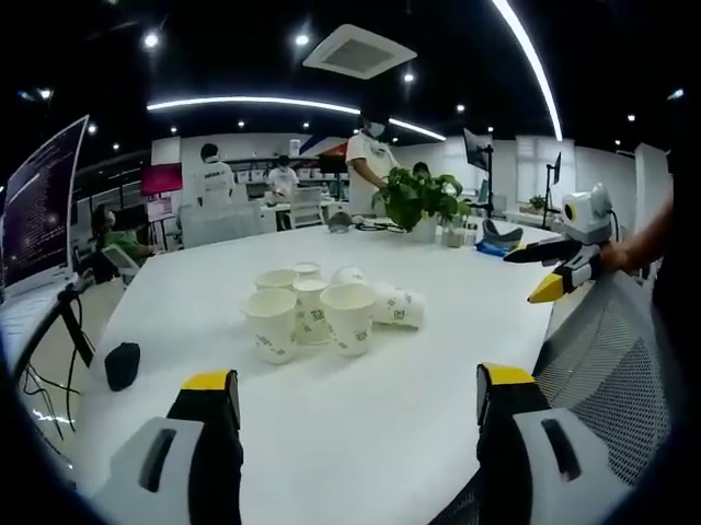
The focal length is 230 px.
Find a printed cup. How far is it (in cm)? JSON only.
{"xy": [278, 278], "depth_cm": 35.3}
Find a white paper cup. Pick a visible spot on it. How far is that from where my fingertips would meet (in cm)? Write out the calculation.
Where the fingertips would meet: at (351, 351), depth ≈ 12.4 cm
White paper cup: at (352, 330), depth ≈ 27.6 cm
Ahead = object depth - fingertip depth = 27.6 - 12.4 = 15.2 cm
Right of the fingertips ≈ -0.2 cm
Down from the fingertips ≈ 3.4 cm
Total distance = sqrt(ahead^2 + right^2 + down^2) = sqrt(15.2^2 + (-0.2)^2 + 3.4^2) = 15.6 cm
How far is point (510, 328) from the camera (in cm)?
32.4
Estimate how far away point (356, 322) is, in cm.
27.1
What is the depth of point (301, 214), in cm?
309.1
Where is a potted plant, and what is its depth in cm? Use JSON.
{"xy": [417, 199], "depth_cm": 80.3}
